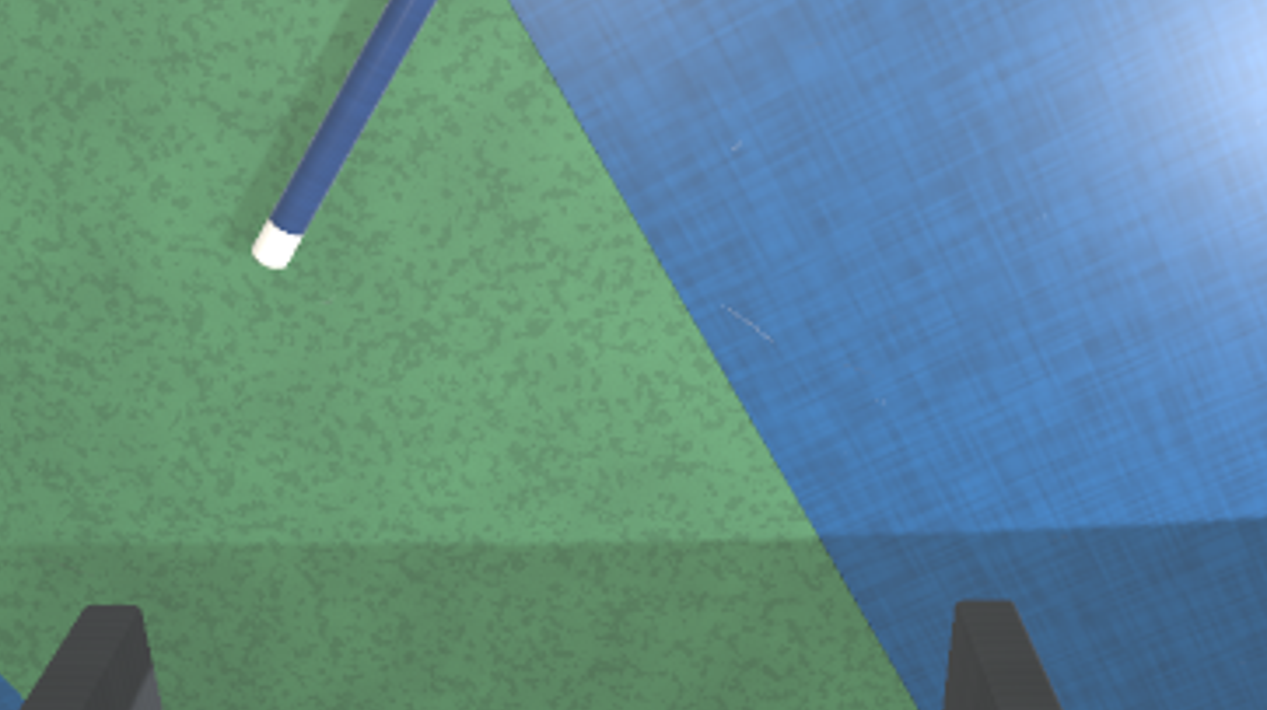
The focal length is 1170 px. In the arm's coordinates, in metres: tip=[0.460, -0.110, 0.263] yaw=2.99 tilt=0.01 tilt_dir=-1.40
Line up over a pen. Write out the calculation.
Pen: pixel (365, 82)
Going straight down, the gripper lands at: (595, 161)
Offset right in the image ~ -0.058 m
Offset up in the image ~ 0.026 m
Image right, in the arm's axes = (cos(yaw), sin(yaw)) = (cos(2.99), sin(2.99)) = (-0.989, 0.151)
Image up, in the arm's axes = (-sin(yaw), cos(yaw)) = (-0.151, -0.989)
Move = offset right * image right + offset up * image up = -0.058 * (-0.989, 0.151) + 0.026 * (-0.151, -0.989) = (0.053, -0.034) m
Target = tip + move = (0.460, -0.110) + (0.053, -0.034) = (0.513, -0.144) m
Distance to move = sqrt(0.053**2 + (-0.034)**2) = 0.063 m
Lined up to begin with (within 0.02 m)? 0.063 >= 0.02, so no
